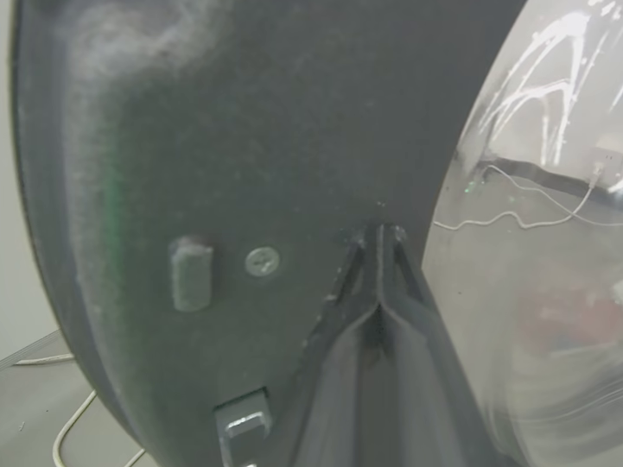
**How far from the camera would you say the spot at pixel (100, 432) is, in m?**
0.747 metres

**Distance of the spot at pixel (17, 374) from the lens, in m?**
0.890 metres

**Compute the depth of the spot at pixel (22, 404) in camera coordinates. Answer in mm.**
821 millimetres

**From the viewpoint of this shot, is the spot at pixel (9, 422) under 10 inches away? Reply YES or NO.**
NO

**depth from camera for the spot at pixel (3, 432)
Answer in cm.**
77.6 centimetres

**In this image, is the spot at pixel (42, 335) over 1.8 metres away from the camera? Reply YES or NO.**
NO

